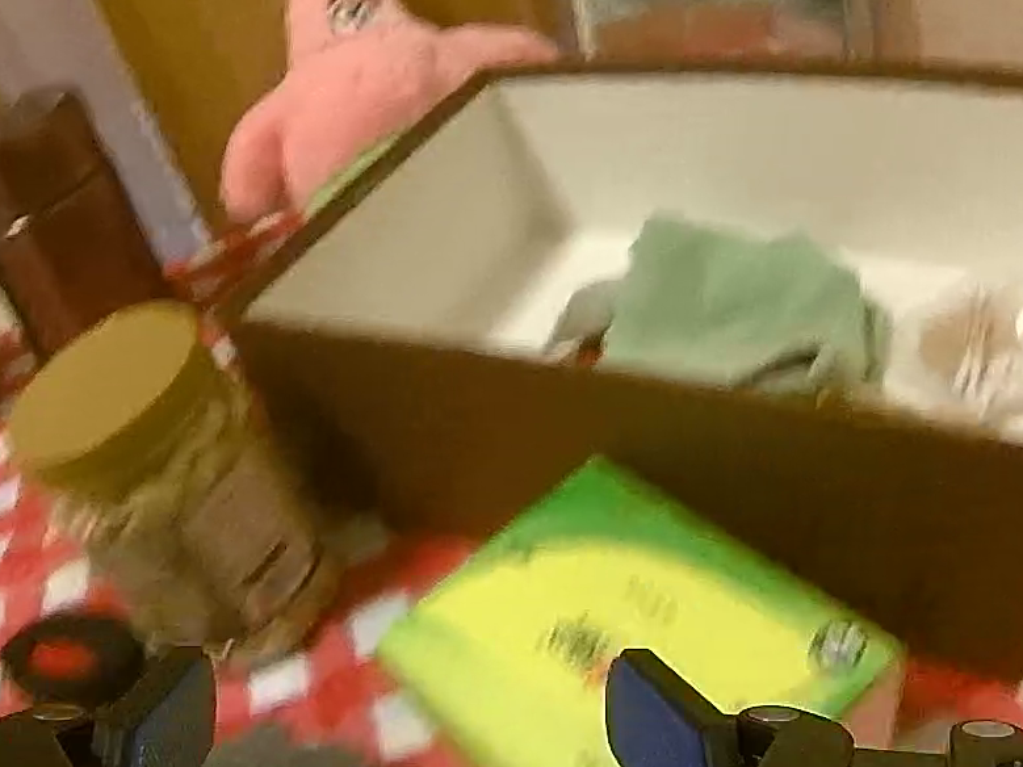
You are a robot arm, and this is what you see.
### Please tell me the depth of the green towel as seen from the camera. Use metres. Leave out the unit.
0.446

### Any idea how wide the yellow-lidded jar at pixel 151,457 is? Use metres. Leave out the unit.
0.086

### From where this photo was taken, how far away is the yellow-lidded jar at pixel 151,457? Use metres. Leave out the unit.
0.357

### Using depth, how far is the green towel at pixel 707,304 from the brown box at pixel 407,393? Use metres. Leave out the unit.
0.166

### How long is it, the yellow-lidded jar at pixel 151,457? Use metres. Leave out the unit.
0.159

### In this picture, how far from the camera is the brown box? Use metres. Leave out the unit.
0.371

